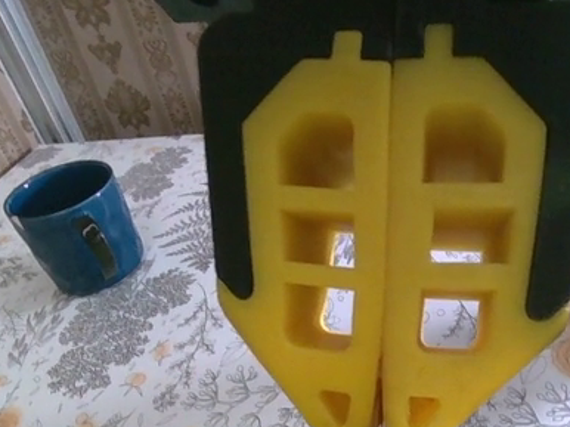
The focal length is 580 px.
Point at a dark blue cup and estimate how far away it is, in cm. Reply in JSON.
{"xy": [71, 216], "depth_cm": 43.8}
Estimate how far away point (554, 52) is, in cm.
7.0
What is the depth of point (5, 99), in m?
0.744
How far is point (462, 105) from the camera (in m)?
0.074
